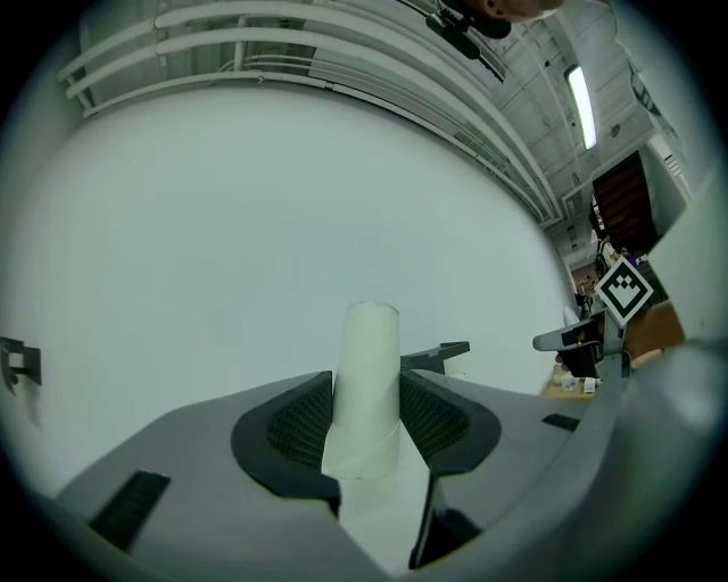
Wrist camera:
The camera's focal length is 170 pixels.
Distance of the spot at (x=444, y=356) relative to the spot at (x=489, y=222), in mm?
1012
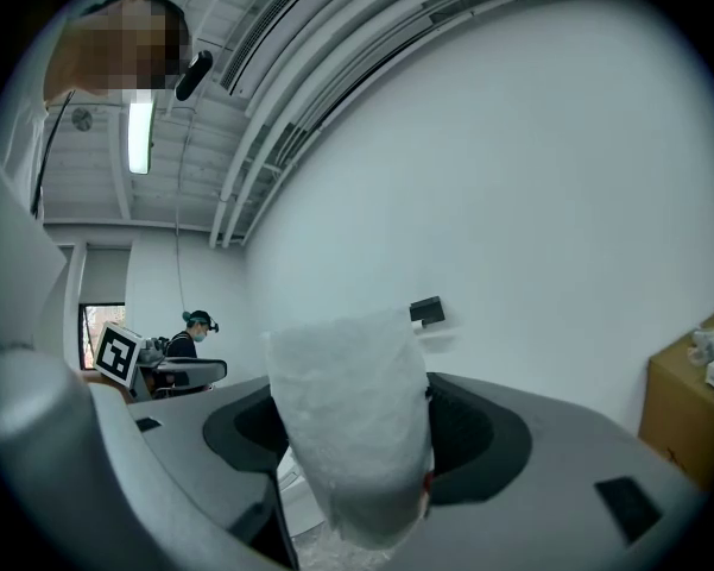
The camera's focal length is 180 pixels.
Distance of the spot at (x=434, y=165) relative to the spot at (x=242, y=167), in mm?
1980
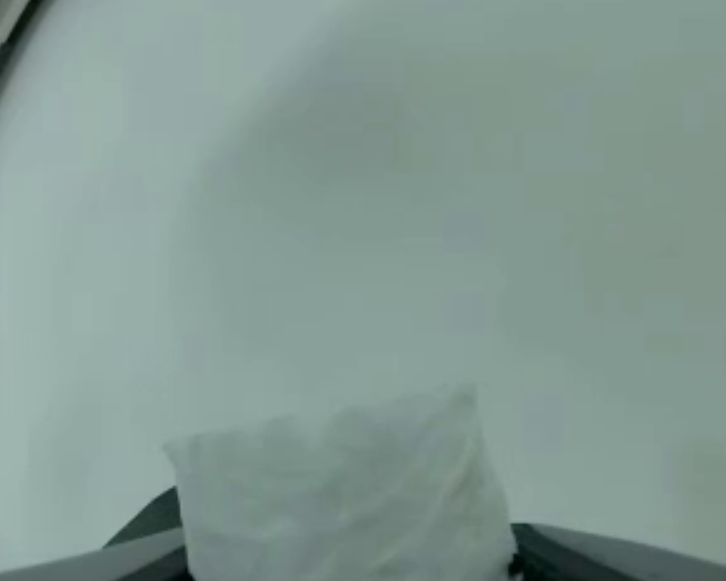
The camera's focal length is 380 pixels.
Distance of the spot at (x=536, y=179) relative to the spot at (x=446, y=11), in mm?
143
